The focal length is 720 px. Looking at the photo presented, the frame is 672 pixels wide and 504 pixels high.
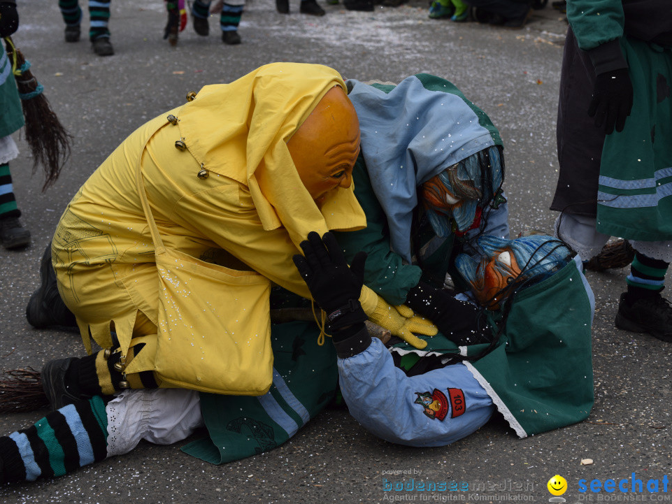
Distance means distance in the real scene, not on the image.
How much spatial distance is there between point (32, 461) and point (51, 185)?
2.04 meters

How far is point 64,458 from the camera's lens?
1.78m

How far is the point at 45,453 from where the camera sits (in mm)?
1756

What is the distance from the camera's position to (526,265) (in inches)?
80.9

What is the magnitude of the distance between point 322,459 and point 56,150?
2146 millimetres

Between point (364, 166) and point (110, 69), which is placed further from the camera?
point (110, 69)

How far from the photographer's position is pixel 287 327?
201 centimetres

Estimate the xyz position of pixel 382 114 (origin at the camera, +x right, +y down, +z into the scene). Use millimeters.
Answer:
(130, -384, 2003)

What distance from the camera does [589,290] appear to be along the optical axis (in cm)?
204

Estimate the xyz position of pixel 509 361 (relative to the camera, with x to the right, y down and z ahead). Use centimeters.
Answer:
(49, 31, 203)

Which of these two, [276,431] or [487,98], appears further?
[487,98]

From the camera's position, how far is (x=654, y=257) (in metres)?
2.31

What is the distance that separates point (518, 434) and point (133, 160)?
125 cm

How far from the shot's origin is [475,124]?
1.91m

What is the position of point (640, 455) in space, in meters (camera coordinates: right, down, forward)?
(0.78, 0.52, 1.84)

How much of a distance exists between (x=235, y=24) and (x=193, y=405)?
4591 mm

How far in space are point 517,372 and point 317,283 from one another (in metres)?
0.68

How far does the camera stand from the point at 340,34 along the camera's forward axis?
632 centimetres

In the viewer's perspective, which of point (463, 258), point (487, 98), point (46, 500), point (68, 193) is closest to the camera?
point (46, 500)

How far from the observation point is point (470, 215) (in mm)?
2020

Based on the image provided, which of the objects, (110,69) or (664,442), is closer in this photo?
(664,442)

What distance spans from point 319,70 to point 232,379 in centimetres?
80

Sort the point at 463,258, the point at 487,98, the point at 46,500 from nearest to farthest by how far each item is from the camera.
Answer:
the point at 46,500 < the point at 463,258 < the point at 487,98
